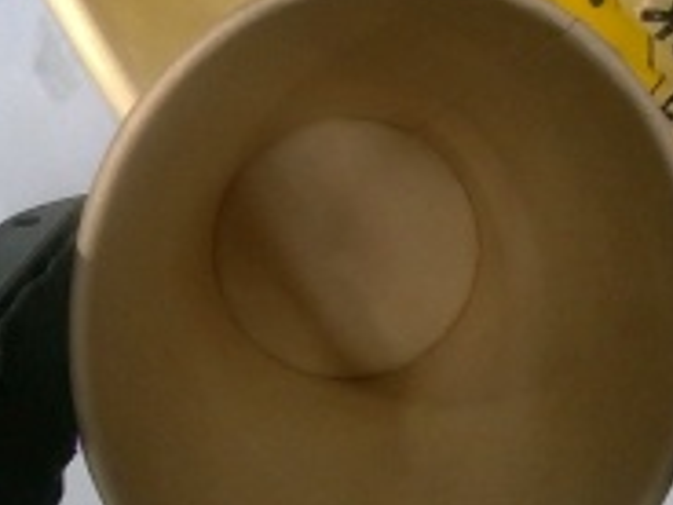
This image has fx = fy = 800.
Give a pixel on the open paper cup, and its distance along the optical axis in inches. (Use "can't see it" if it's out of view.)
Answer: (382,323), 6 inches
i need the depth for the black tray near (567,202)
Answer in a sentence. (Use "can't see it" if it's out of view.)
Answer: can't see it
